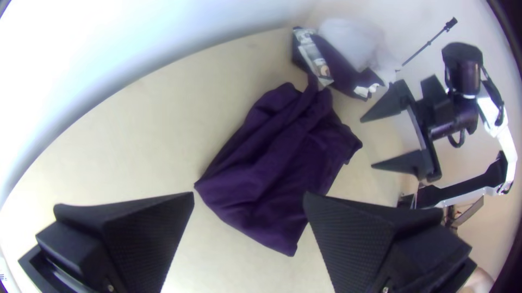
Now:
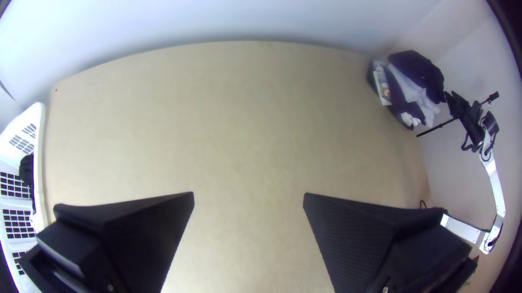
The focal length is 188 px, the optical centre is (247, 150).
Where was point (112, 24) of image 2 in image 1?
out of view
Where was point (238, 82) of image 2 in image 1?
[112, 169]
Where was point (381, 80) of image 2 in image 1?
[313, 55]
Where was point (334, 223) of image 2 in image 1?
on the gripper
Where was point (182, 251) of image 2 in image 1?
out of view
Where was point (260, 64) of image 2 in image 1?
[131, 125]
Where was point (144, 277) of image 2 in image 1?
on the gripper
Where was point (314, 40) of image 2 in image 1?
[211, 36]
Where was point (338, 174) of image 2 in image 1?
hidden
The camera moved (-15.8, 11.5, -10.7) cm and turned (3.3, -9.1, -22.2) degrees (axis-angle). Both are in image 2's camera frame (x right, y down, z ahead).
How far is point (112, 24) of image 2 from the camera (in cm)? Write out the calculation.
In image 1: out of view, so can't triangulate
Depth ≈ 30.3 cm
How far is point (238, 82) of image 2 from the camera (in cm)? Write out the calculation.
In image 1: (112, 169)
Lens distortion: too large to triangulate
Depth ≈ 38.5 cm
